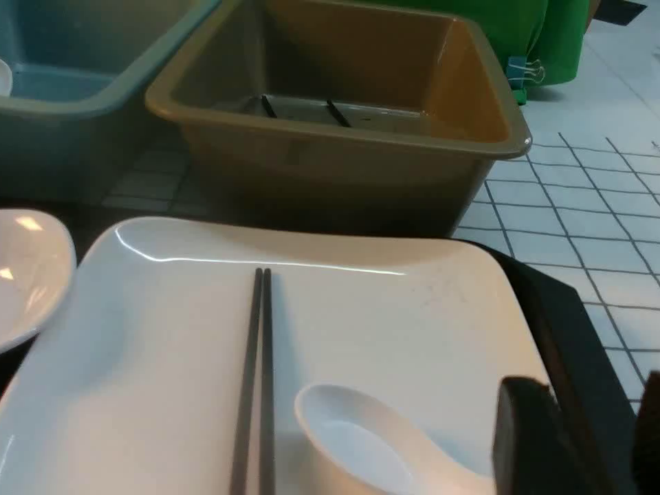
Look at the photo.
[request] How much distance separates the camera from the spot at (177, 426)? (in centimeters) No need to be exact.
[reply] approx. 28cm
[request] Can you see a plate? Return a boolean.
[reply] true
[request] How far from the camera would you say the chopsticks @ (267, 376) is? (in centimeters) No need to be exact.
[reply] approx. 31cm
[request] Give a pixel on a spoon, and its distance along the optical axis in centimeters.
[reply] (361, 441), 28cm
